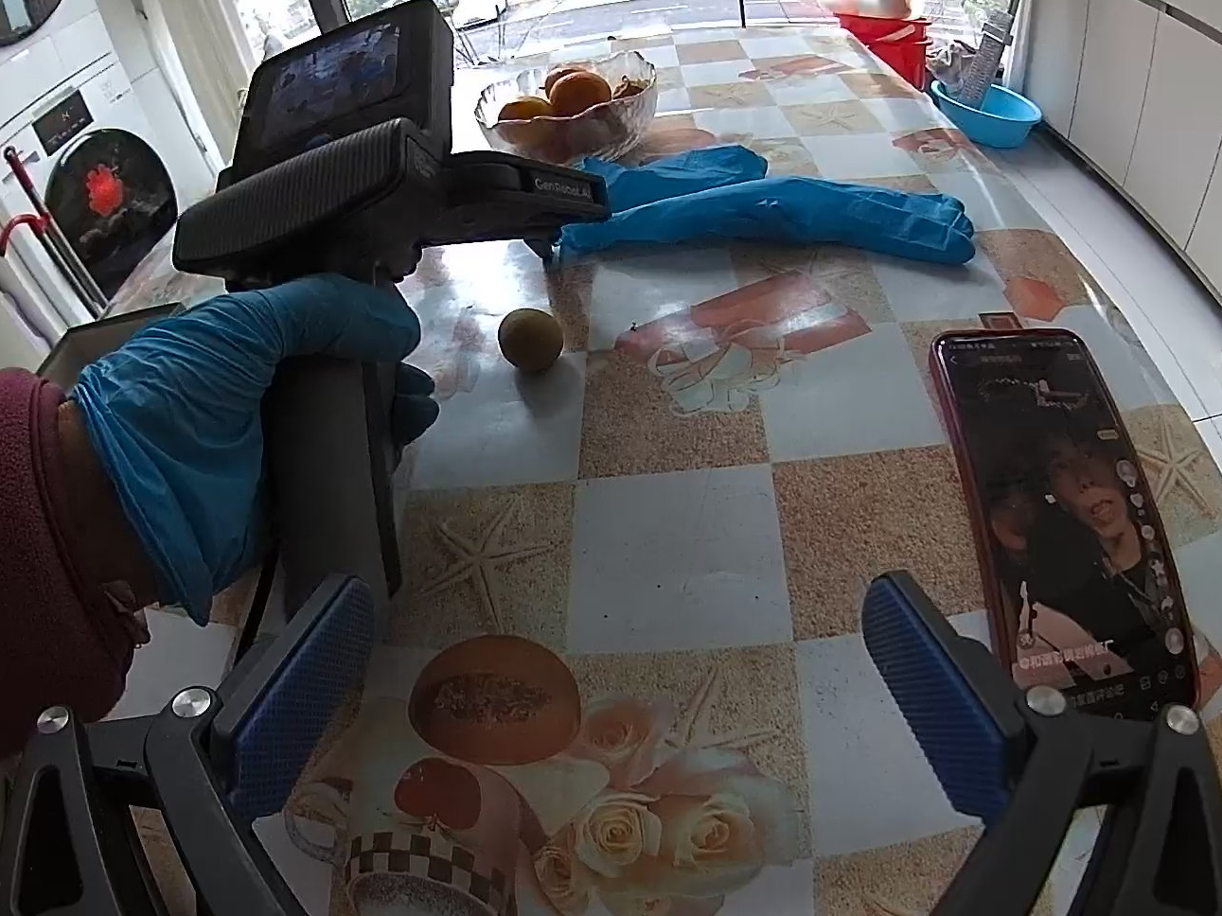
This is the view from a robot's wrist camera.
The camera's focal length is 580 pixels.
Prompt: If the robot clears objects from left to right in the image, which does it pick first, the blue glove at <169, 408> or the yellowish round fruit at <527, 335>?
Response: The blue glove

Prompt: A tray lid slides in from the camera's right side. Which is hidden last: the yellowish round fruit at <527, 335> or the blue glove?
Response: The blue glove

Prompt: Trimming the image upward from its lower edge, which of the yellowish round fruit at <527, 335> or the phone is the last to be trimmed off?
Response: The yellowish round fruit

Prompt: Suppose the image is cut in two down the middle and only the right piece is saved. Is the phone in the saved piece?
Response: Yes

